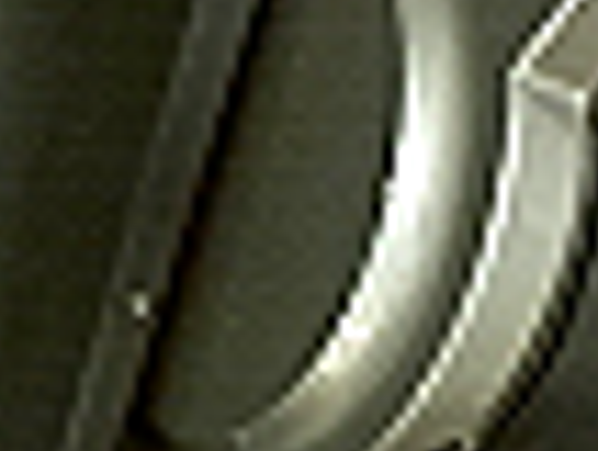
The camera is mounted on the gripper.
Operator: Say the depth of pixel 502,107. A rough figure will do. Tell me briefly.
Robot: Pixel 502,107 sits about 142 mm away.
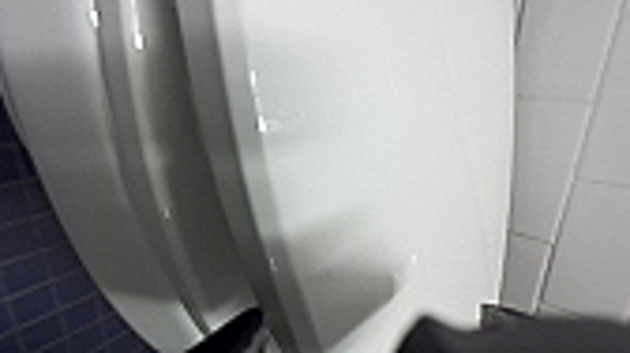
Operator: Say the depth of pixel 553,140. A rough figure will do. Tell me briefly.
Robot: Pixel 553,140 sits about 351 mm away.
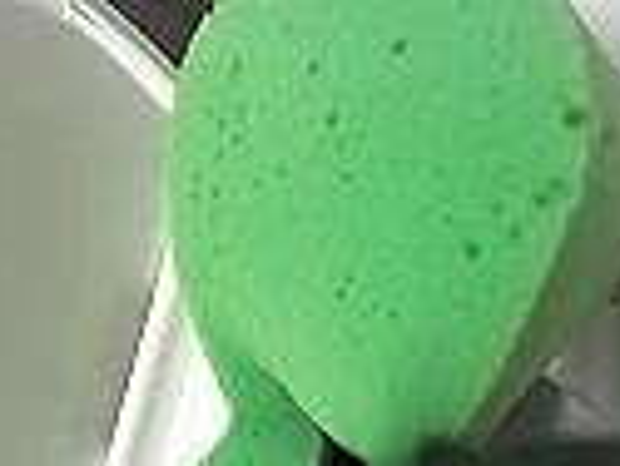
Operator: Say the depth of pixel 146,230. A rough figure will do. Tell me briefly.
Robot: Pixel 146,230 sits about 219 mm away.
